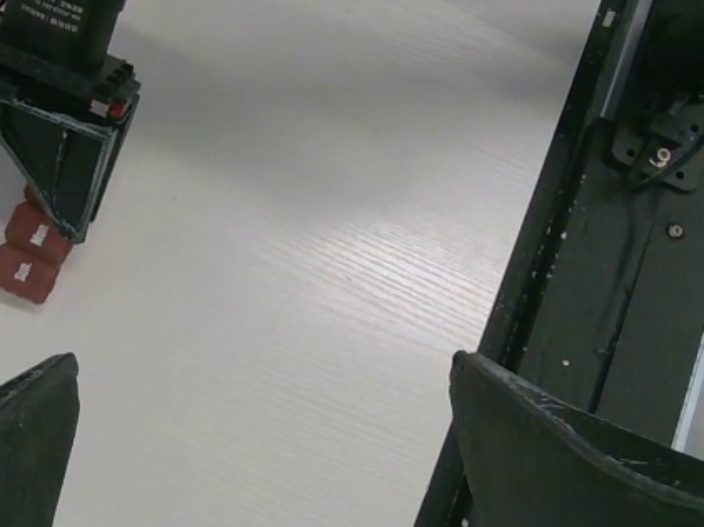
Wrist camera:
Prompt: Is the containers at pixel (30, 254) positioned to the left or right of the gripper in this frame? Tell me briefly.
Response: Left, as far as I can tell.

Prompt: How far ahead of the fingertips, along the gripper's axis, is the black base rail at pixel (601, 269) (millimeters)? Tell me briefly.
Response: 224 millimetres in the pointing direction.

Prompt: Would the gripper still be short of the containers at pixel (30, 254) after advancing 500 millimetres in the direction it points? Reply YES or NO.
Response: NO

